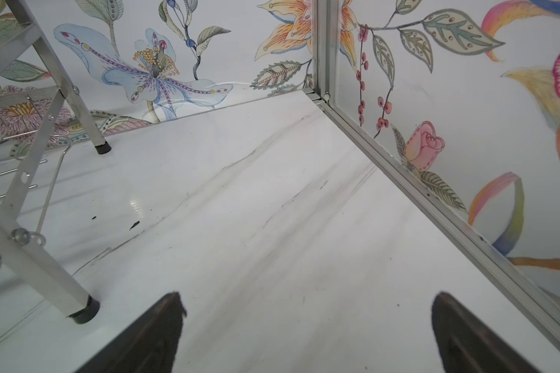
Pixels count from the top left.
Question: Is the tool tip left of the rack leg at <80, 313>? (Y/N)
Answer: N

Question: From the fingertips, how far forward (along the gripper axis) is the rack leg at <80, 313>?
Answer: 60 millimeters

